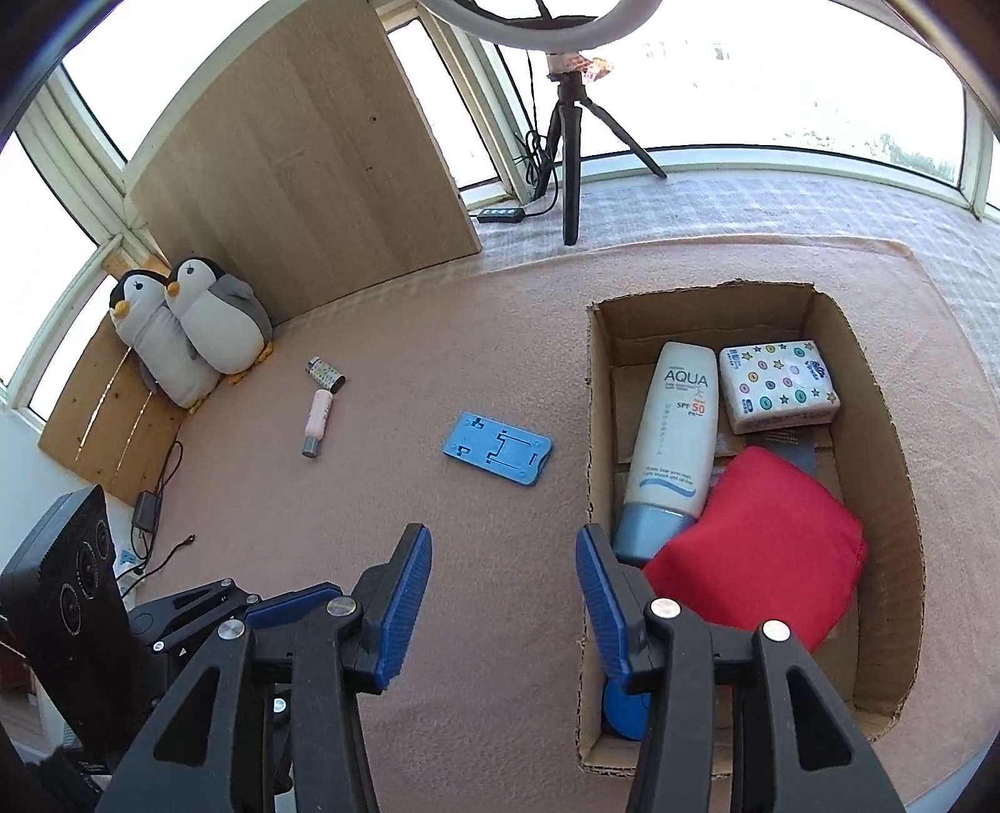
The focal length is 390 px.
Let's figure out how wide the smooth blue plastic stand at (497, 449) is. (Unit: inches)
The span of the smooth blue plastic stand at (497, 449) from edge to edge is 1.5 in.
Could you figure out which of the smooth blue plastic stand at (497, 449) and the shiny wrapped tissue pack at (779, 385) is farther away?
Between the smooth blue plastic stand at (497, 449) and the shiny wrapped tissue pack at (779, 385), the object deeper in the scene is the smooth blue plastic stand.
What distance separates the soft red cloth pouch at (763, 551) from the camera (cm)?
The camera is separated from the soft red cloth pouch at (763, 551) by 13.7 cm.
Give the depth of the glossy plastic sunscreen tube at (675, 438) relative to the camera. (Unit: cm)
The glossy plastic sunscreen tube at (675, 438) lies at roughly 19.7 cm from the camera.
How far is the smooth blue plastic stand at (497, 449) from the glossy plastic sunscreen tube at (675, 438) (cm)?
The direct distance between the smooth blue plastic stand at (497, 449) and the glossy plastic sunscreen tube at (675, 438) works out to 12.4 cm.
